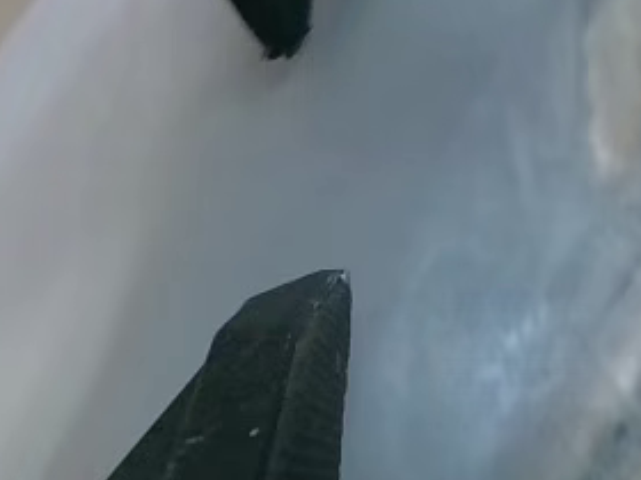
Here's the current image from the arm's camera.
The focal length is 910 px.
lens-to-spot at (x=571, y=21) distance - 12.9 centimeters
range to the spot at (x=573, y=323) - 9.1 centimeters
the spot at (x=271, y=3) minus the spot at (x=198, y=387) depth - 7.3 centimeters
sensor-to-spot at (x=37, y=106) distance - 23.1 centimeters
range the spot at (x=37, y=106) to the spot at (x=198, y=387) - 17.2 centimeters
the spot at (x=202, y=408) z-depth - 7.2 centimeters
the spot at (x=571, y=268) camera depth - 9.8 centimeters
